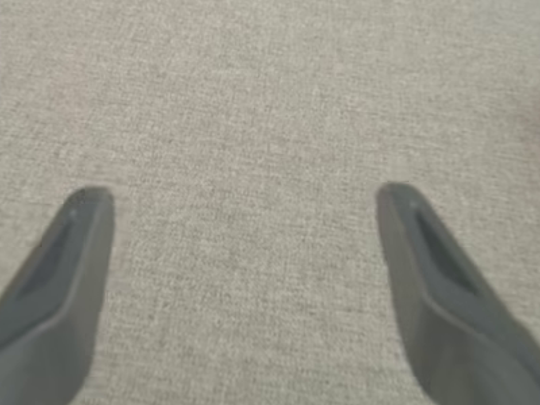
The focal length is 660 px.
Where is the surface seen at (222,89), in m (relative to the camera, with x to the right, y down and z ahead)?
(-0.017, -0.039, 0.233)

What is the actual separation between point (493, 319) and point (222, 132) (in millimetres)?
149

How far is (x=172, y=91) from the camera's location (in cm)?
22.9

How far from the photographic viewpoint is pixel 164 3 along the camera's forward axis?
26.9 cm

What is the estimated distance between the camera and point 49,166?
19.9cm

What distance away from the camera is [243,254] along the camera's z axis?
18.6cm

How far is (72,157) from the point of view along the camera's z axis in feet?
0.67

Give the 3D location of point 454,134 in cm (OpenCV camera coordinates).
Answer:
(6.3, -2.3, 22.8)

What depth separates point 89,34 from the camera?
24.8 centimetres

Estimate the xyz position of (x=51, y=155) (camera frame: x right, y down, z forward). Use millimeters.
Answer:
(-67, -14, 203)

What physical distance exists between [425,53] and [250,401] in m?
0.16

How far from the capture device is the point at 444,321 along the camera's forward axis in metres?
0.08

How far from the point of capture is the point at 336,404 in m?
0.16

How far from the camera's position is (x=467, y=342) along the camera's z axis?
7.5 cm
